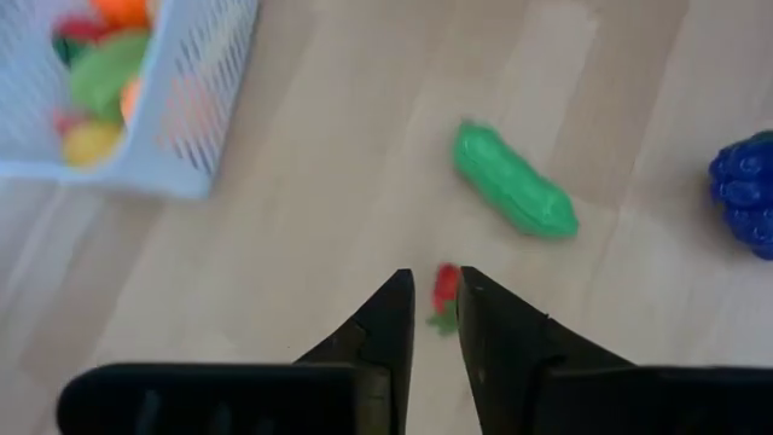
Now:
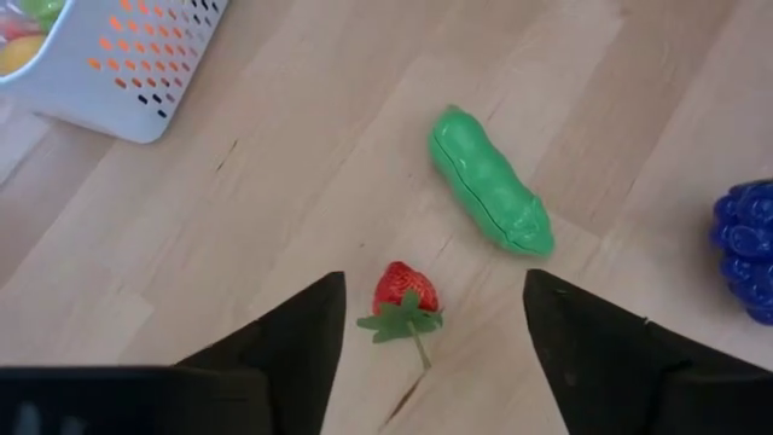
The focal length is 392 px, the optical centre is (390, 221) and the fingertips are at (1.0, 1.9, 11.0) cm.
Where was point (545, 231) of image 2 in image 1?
[569, 214]
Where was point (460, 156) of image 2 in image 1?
[486, 164]
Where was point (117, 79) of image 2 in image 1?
[174, 147]
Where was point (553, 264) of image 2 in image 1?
[581, 240]
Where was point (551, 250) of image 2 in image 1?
[577, 229]
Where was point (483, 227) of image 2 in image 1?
[516, 219]
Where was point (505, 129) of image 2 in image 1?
[516, 132]
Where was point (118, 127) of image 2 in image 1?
[173, 187]
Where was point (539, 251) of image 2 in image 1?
[567, 232]
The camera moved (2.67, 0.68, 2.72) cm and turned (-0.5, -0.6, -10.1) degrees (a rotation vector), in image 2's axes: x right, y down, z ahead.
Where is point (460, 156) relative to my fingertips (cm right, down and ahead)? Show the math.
Same point in image 1: (486, 164)
Lens distortion: small
Without the rotation = (486, 164) rotated by (0.5, 0.6, 10.1) degrees = (499, 179)
Shift in x = 499 - 460 = 39 px
Pixels from centre = 499 - 390 = 109 px
Depth = (focal length × move right - pixels from centre × move ahead) / shift = (392 × 2.67 - 109 × 2.72) / 39 = (1046.64 - 296.48) / 39 = 750.16 / 39 = 19.2 cm
Right of the camera = (x - centre x) × depth / focal length = (460 - 390) × 19.2 / 392 = 3.4 cm
Down from the camera = (y - centre y) × depth / focal length = (156 - 221) × 19.2 / 392 = -3.2 cm
Offset = (right, down, depth) - fingertips = (3.4, -3.2, 19.2) - (1.0, 1.9, 11.0) = (2.4, -5.1, 8.2) cm
Would closing now pinch that exact spot? no
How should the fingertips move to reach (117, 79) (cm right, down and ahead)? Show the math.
Same point in image 1: (174, 147)
Lens distortion: small
Without the rotation = (174, 147) rotated by (0.5, 0.6, 10.1) degrees = (195, 108)
Shift in x = 195 - 117 = 78 px
Pixels from centre = 195 - 390 = -195 px
Depth = (focal length × move right - pixels from centre × move ahead) / shift = (392 × 2.67 - (-195) × 2.72) / 78 = (1046.64 - (-530.4)) / 78 = 1577.04 / 78 = 20.2 cm
Right of the camera ≈ -14.2 cm
Down from the camera ≈ -7.5 cm
Offset = (right, down, depth) - fingertips = (-14.2, -7.5, 20.2) - (1.0, 1.9, 11.0) = (-15.2, -9.4, 9.2) cm
Would closing now pinch that exact spot? no
